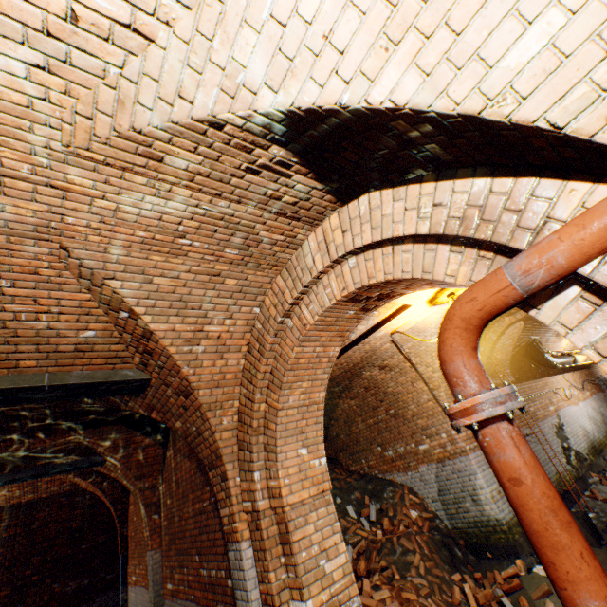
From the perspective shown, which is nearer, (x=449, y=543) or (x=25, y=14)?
(x=25, y=14)

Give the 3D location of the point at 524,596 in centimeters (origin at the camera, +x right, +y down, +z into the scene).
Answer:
(369, 490, 508)

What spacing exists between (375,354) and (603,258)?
5793mm

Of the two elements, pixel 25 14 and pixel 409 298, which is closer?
pixel 25 14

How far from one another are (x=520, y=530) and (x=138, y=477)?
829cm

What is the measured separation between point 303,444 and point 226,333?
1648 mm

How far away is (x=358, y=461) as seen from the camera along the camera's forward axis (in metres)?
9.00

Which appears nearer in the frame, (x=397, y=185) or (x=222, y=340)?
(x=397, y=185)

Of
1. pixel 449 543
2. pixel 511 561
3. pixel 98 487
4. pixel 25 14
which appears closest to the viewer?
pixel 25 14

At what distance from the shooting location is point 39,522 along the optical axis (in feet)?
30.6

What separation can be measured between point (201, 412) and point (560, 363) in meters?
11.9

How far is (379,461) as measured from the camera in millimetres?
8430

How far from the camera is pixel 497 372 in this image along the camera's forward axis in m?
8.52

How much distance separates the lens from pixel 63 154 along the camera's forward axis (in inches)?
74.0

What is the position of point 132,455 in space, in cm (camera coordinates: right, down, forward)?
(-390, 347, 691)

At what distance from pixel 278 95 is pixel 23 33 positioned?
116cm

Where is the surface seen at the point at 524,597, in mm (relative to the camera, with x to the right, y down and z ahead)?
(3675, 4893, 5059)

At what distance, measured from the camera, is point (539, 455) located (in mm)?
8195

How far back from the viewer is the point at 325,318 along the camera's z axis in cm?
316

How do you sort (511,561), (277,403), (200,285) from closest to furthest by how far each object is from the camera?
1. (200,285)
2. (277,403)
3. (511,561)

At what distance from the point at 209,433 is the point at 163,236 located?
2594 mm

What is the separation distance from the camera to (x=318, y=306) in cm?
307

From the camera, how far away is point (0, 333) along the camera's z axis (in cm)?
282
